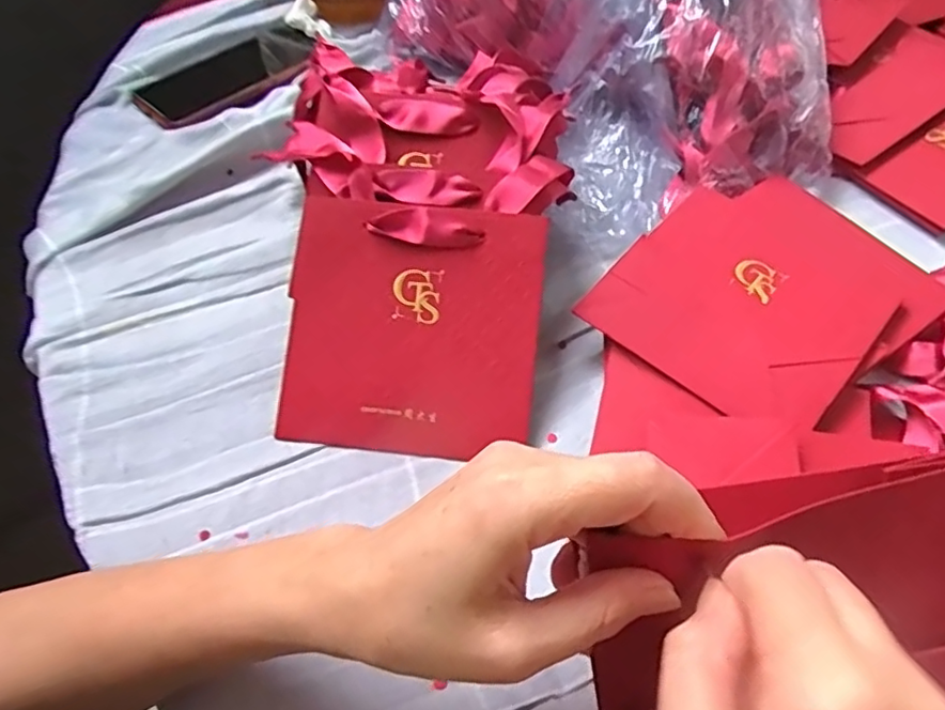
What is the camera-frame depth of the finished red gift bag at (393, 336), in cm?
36.5
